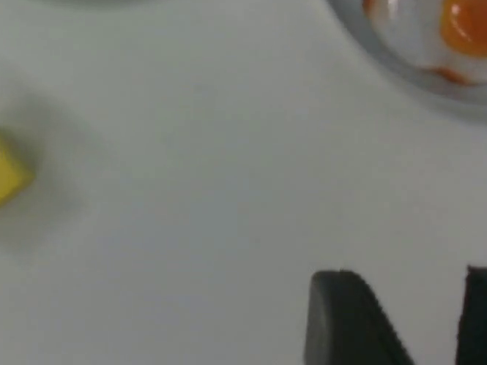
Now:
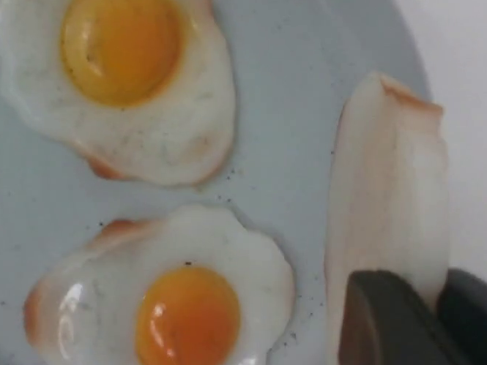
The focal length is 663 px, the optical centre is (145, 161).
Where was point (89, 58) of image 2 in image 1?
out of view
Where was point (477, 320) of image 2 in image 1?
on the gripper
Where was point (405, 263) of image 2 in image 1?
out of view
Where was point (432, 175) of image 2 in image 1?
out of view
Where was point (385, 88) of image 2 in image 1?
out of view
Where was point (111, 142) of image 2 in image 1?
out of view
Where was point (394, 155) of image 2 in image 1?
out of view
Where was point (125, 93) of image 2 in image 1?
out of view
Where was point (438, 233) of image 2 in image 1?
out of view
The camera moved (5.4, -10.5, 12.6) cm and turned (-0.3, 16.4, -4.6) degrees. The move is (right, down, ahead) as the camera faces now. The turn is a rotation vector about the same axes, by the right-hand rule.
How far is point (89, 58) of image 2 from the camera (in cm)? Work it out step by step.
Match in image 1: out of view, so can't triangulate
Depth ≈ 19.5 cm
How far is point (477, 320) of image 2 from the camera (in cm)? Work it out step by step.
Match in image 1: it moves with the camera, so can't triangulate
Depth ≈ 9.9 cm
